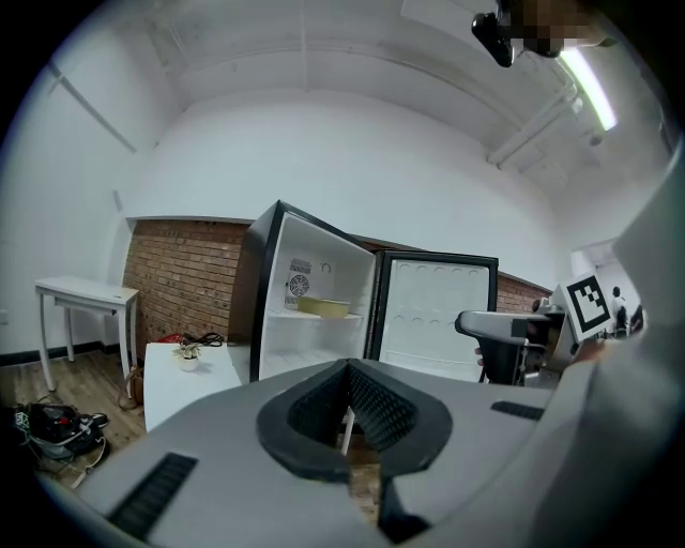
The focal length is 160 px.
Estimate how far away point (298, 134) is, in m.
1.004
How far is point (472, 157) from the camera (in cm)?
114.5
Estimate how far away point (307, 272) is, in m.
0.633
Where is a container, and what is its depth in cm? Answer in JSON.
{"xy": [322, 306], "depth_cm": 44.6}
